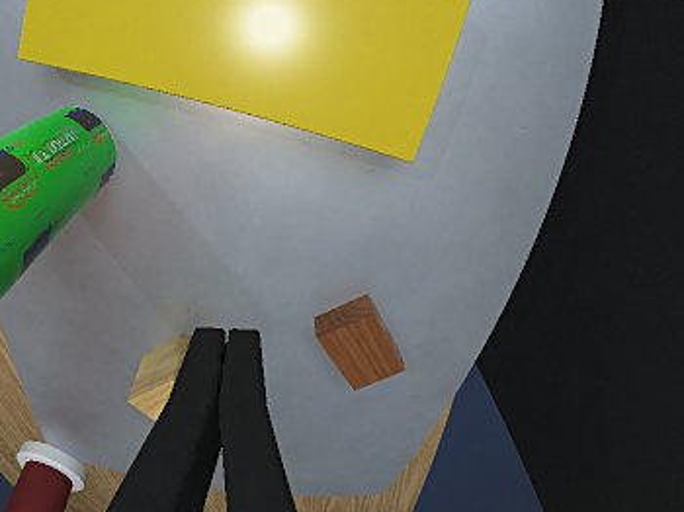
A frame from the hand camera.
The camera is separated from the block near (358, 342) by 27 cm.
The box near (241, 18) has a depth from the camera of 15 cm.
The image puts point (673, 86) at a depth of 38 cm.
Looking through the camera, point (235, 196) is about 22 cm away.
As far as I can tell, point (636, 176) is 49 cm from the camera.
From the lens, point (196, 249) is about 24 cm away.
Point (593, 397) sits 62 cm from the camera.
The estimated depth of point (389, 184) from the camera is 23 cm.
